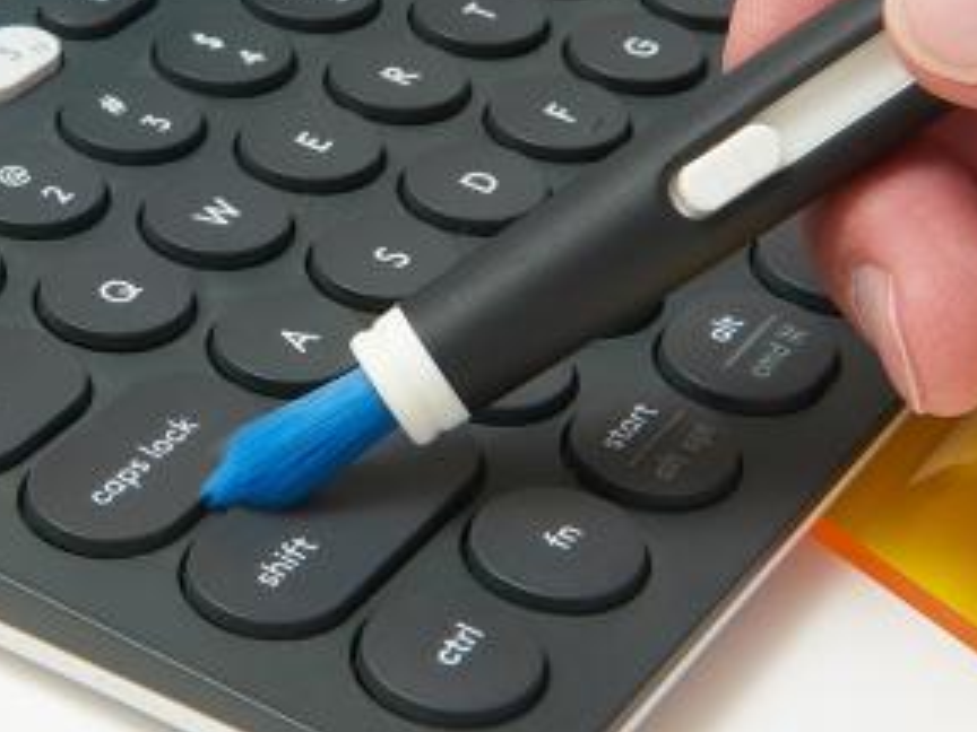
Physically, the ctrl key at column 449, row 659 is about 1.4 cm in length.
The physical width of the blue brush tip at column 300, row 445 comes out to 0.7 cm.
Along its longest axis, the keyboard key at column 323, row 543 measures 2.5 cm.
The overall length of the blue brush tip at column 300, row 445 works out to 1.6 cm.
